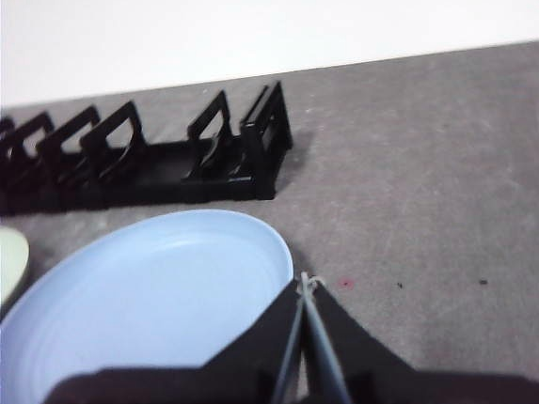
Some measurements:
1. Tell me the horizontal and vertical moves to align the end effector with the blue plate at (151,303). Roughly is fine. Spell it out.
left by five inches, then down by four inches
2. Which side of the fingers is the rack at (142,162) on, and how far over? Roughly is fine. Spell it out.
left by eight inches
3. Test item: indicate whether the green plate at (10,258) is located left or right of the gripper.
left
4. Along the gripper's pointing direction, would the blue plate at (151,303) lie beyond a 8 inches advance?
no
